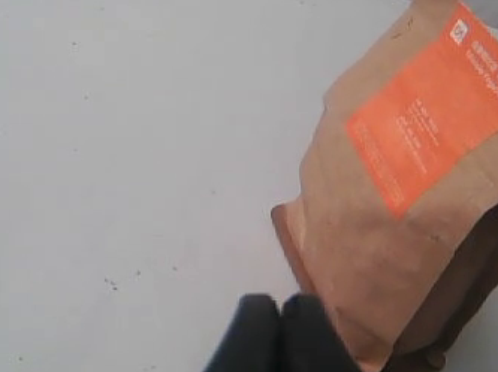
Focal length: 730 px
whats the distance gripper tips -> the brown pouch 222 millimetres
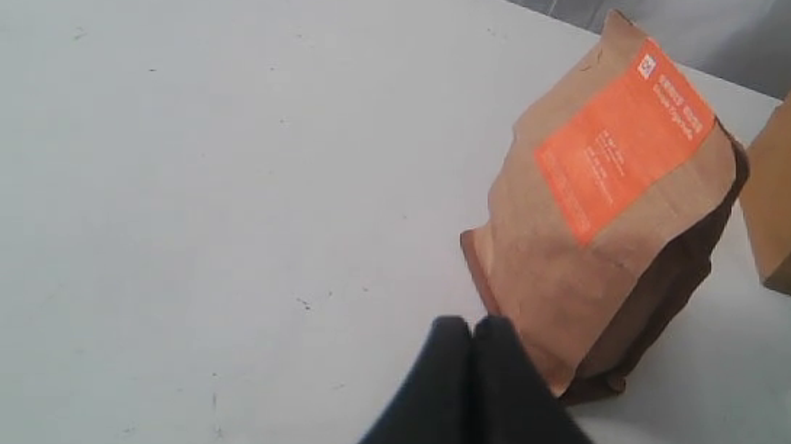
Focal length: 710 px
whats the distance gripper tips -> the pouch 222 millimetres
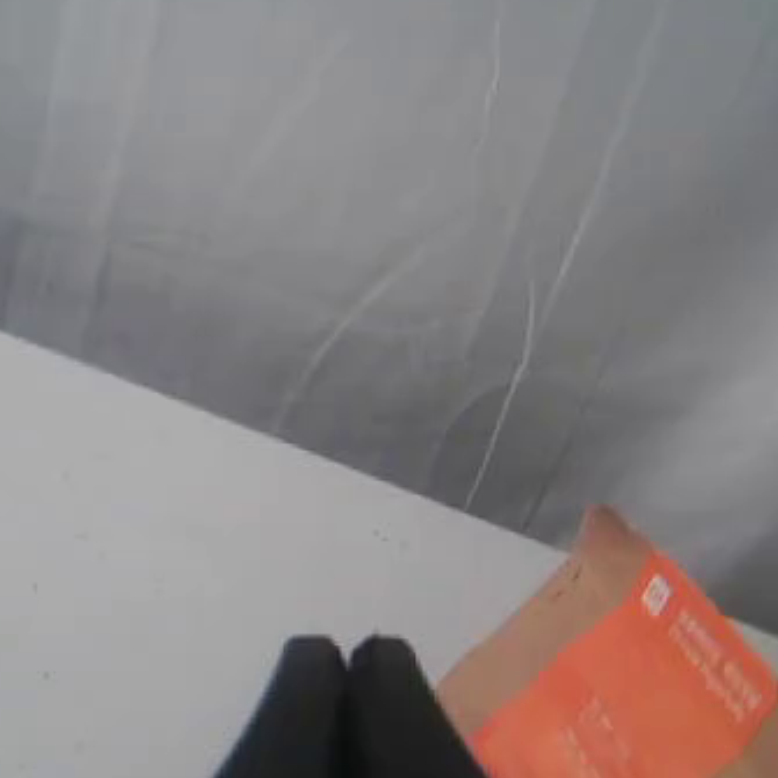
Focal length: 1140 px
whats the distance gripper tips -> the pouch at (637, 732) 230 millimetres
